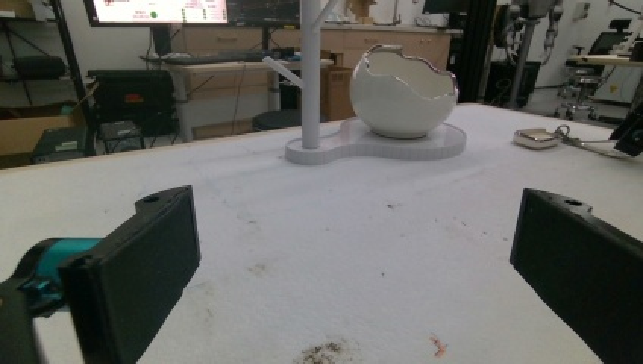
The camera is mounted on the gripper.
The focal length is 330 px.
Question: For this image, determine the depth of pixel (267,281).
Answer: 19 cm

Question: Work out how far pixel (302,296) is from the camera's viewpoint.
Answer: 18 cm

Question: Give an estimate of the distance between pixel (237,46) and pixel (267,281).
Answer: 241 cm

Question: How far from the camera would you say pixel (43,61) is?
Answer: 209 cm

